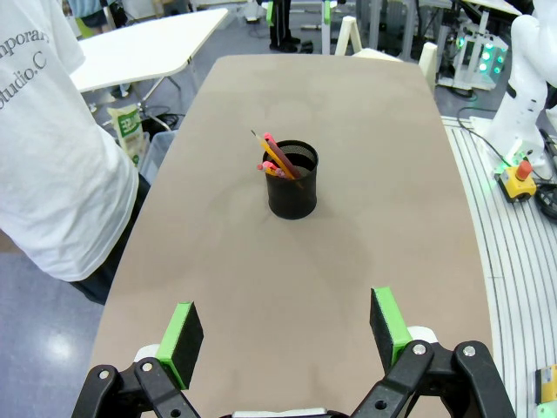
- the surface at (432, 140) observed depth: 60.8 centimeters.
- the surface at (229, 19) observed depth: 345.8 centimeters.
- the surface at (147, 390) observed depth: 8.8 centimeters.
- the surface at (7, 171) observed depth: 38.3 centimeters.
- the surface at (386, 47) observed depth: 228.6 centimeters.
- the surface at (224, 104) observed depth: 72.1 centimeters.
